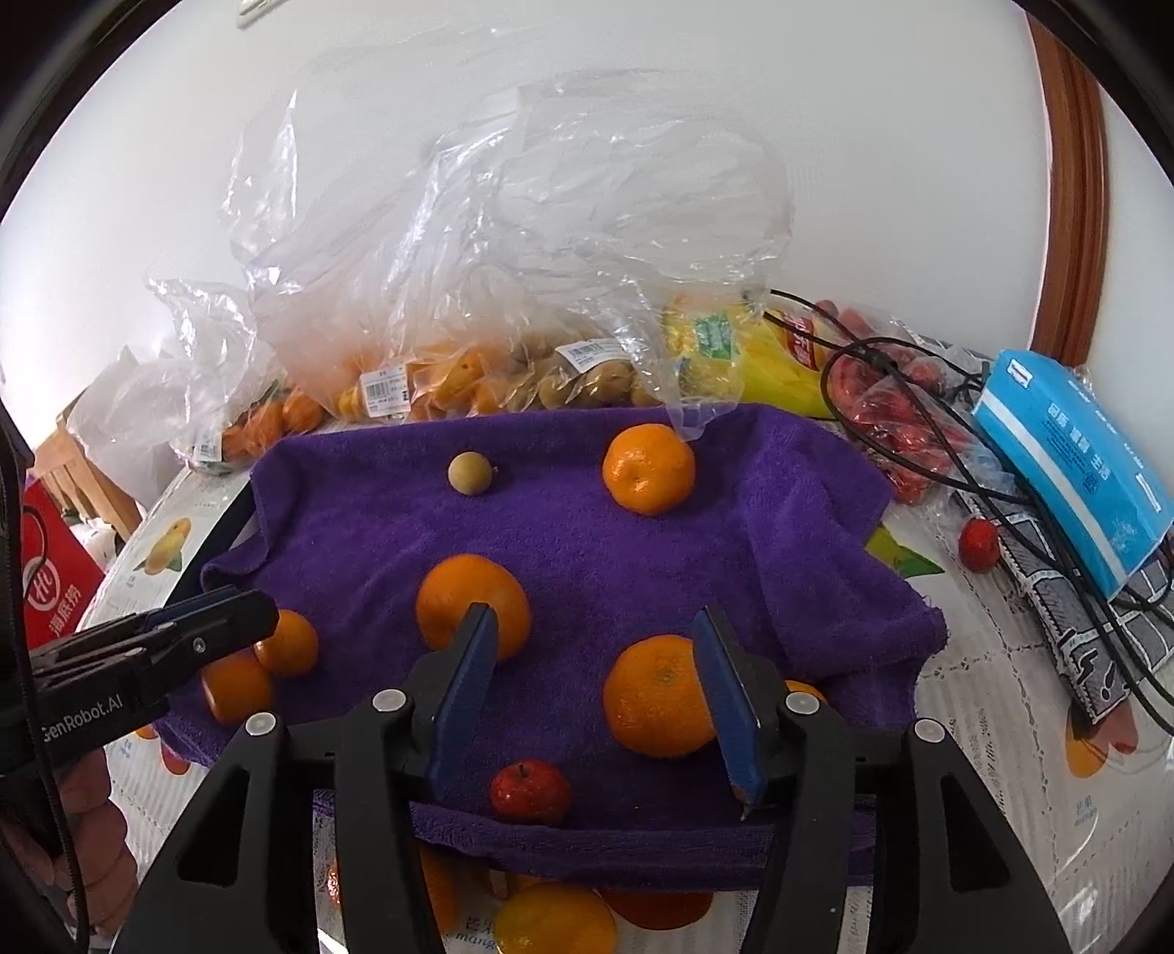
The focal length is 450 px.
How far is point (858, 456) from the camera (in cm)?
20.8
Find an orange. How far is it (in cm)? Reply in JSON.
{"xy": [661, 698], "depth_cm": 12.6}
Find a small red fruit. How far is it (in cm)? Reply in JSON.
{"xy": [530, 791], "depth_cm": 11.3}
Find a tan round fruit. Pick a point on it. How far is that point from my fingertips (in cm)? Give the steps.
Where the fingertips would meet: at (600, 626), depth ~ 12.9 cm
Tan round fruit: at (470, 474), depth ~ 24.1 cm
Forward = object depth - fingertip depth = 24.1 - 12.9 = 11.2 cm
Right of the fingertips ~ -7.0 cm
Down from the fingertips ~ -5.2 cm
Distance = sqrt(forward**2 + right**2 + down**2) = sqrt(11.2**2 + (-7.0)**2 + (-5.2)**2) = 14.2 cm
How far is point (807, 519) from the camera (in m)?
0.168
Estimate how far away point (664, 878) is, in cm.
8.6
